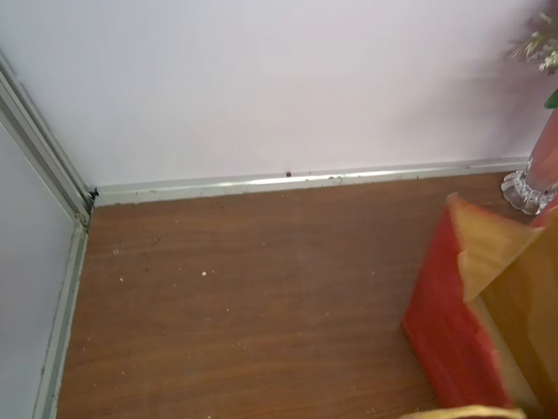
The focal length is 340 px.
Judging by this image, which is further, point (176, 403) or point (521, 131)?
point (521, 131)

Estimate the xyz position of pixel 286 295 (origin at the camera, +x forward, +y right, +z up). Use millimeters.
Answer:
(445, 12, -110)

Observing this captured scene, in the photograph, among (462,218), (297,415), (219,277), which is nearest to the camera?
(462,218)

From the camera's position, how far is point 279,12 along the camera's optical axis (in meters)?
0.42

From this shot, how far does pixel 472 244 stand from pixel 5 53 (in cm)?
51.8

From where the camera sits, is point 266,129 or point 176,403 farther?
point 266,129

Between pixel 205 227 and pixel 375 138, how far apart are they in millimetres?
307

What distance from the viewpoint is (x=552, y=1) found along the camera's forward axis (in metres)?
0.44

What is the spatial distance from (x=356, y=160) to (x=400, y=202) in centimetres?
10.4

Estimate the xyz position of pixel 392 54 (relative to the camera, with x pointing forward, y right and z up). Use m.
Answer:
(0.473, 0.157, 0.195)

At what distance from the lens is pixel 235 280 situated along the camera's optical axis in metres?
0.46

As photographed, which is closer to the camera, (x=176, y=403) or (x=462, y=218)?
(x=462, y=218)

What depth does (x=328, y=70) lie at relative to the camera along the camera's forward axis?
47.8 cm

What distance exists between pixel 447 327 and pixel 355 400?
146 mm

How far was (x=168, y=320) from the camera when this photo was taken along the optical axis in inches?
16.88

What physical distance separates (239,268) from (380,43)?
0.34 metres

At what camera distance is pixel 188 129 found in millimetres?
517

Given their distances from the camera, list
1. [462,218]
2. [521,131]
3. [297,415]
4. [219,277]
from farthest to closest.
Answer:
[521,131], [219,277], [297,415], [462,218]

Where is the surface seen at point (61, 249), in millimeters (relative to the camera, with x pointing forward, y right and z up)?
(479, -291, -53)

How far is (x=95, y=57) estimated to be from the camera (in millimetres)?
437

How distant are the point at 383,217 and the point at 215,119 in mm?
288

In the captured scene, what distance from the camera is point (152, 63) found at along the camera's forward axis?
0.45 m

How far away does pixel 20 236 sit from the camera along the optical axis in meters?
0.42
